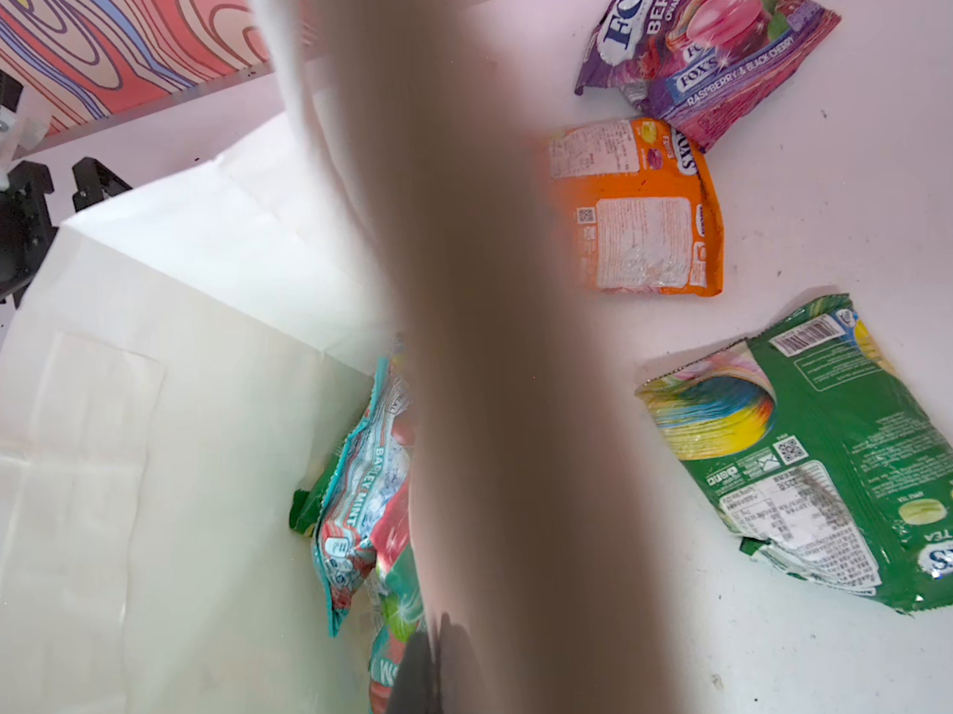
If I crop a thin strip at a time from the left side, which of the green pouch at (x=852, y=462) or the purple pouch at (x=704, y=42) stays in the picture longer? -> the green pouch
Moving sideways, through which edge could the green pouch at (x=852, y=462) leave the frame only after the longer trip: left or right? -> left
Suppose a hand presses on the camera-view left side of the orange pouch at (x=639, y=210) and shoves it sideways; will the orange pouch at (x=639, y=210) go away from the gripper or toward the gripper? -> away from the gripper
